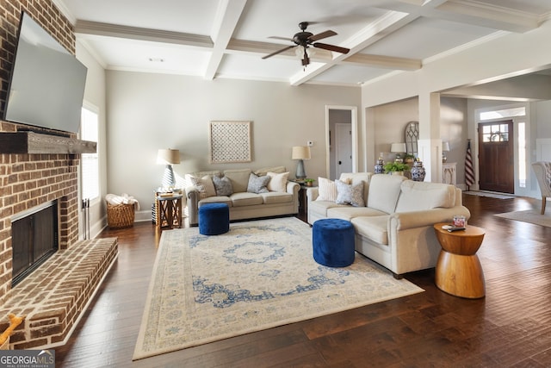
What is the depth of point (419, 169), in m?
4.359
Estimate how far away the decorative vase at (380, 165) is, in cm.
497.7
